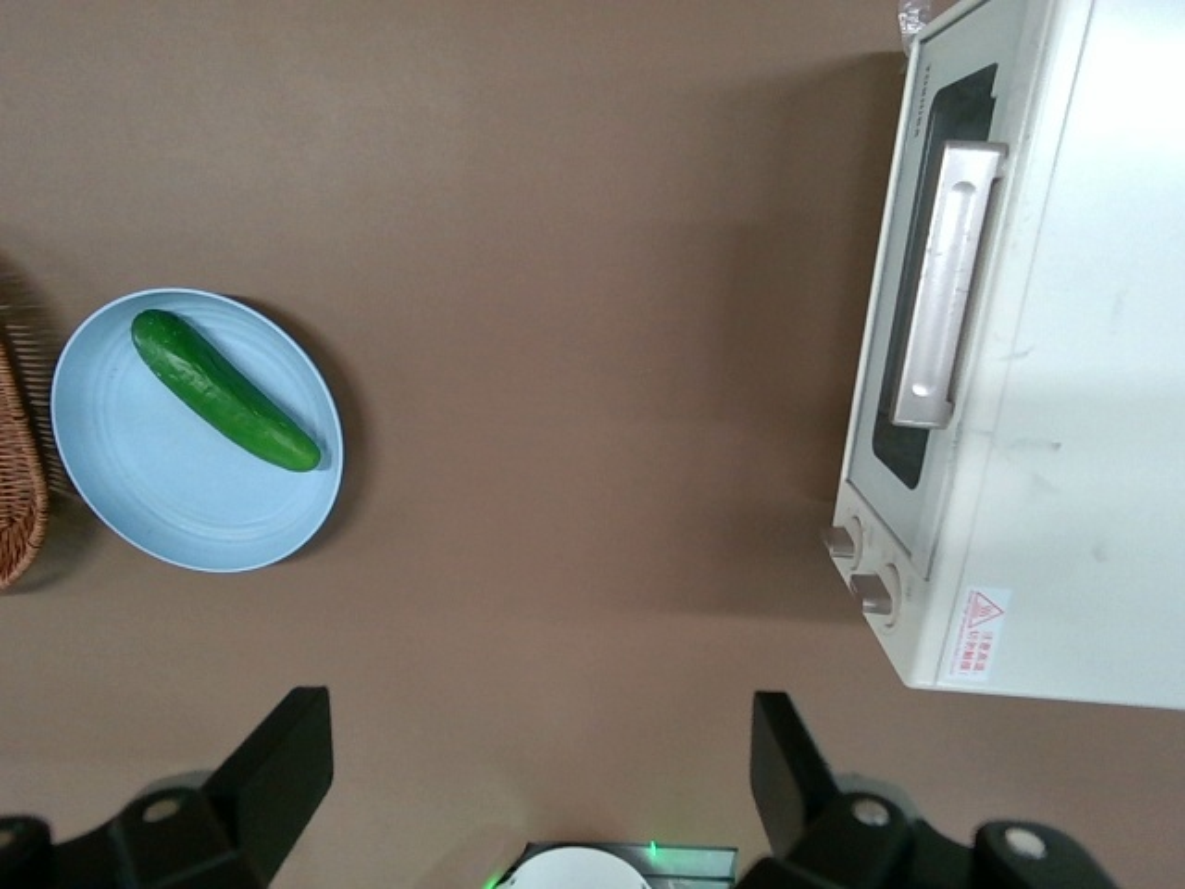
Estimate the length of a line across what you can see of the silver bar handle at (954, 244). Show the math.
Physical size ≈ 13.2 cm
Edge pixels: (917, 427), (976, 142)
Size in pixels = sqrt((976 - 917)^2 + (427 - 142)^2) = 291 px
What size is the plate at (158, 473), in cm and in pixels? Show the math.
Physical size ≈ 22.4 cm
Edge pixels: (87, 319), (307, 539)
Size in pixels = sqrt((307 - 87)^2 + (539 - 319)^2) = 311 px
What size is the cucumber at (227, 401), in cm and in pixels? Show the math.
Physical size ≈ 15.6 cm
Edge pixels: (138, 317), (301, 471)
Size in pixels = sqrt((301 - 138)^2 + (471 - 317)^2) = 224 px
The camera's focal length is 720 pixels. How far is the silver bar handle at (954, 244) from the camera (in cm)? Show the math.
Depth = focal length * physical size / size in pixels = 720 * 13.2 / 291 = 32.7 cm
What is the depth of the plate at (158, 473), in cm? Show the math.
Depth = focal length * physical size / size in pixels = 720 * 22.4 / 311 = 51.9 cm
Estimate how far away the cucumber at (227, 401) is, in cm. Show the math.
Depth = focal length * physical size / size in pixels = 720 * 15.6 / 224 = 50.1 cm
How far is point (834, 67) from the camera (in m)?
0.480
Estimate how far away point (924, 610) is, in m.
0.367
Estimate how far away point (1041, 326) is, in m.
0.320
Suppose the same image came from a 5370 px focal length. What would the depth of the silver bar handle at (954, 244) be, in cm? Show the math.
Depth = focal length * physical size / size in pixels = 5370 * 13.2 / 291 = 243.6 cm
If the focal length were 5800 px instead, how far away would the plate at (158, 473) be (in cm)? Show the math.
Depth = focal length * physical size / size in pixels = 5800 * 22.4 / 311 = 417.7 cm
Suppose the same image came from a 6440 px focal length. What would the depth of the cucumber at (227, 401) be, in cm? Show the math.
Depth = focal length * physical size / size in pixels = 6440 * 15.6 / 224 = 448.5 cm
